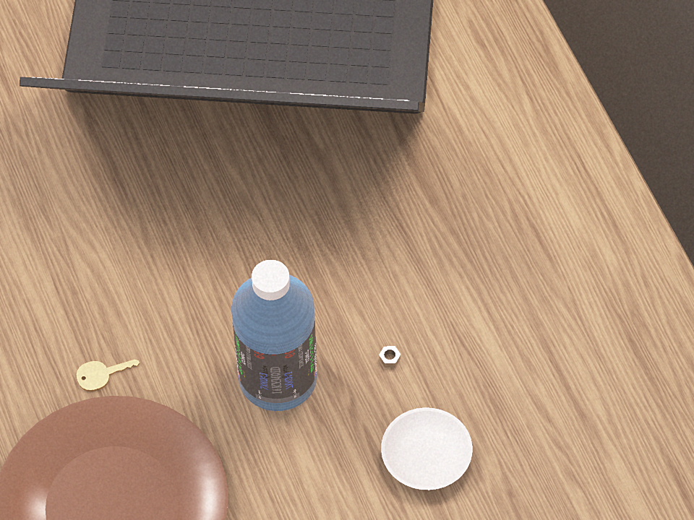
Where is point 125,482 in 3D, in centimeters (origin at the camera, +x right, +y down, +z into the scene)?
(-18.5, 18.7, 208.7)

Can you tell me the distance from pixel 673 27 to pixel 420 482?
1.889 feet

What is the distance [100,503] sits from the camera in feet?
6.82

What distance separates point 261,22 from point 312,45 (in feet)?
0.18

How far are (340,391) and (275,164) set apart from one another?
0.780 feet

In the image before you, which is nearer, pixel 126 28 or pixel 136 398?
pixel 136 398

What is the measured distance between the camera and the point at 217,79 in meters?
2.28

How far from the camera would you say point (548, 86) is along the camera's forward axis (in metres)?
2.29

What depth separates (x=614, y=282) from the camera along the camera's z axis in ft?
7.17

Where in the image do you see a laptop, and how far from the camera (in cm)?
(251,52), 229.6 cm

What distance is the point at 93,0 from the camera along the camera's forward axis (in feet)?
7.64

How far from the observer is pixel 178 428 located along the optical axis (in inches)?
82.74

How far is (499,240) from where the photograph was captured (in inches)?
86.90

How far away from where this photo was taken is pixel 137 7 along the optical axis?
2.32 meters

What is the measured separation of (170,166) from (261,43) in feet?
0.49

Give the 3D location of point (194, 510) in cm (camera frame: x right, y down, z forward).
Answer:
(-12.7, 20.8, 206.8)

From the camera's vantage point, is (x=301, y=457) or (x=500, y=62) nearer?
(x=301, y=457)

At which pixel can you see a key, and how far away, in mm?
(99,374), 2140 mm
